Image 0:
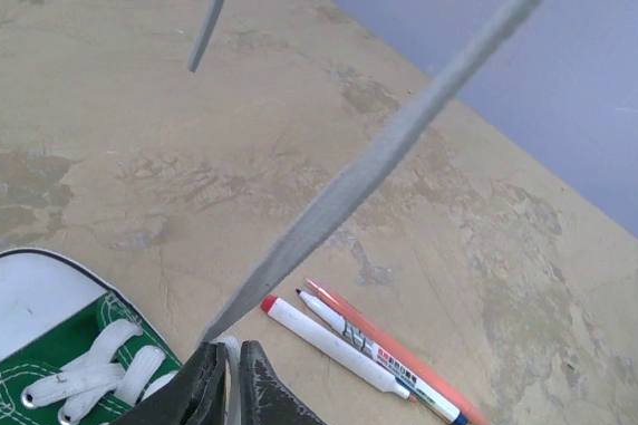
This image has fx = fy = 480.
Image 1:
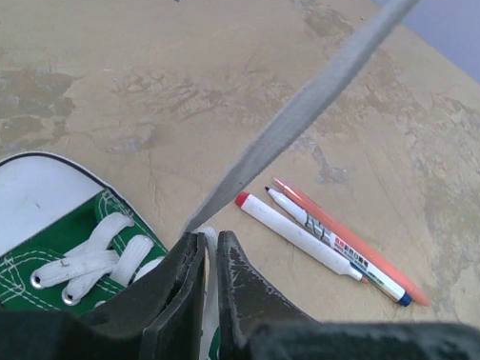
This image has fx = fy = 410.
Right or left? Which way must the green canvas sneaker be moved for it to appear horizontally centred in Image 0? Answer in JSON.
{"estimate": "right"}
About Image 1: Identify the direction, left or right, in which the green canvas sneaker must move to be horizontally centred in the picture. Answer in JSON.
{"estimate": "right"}
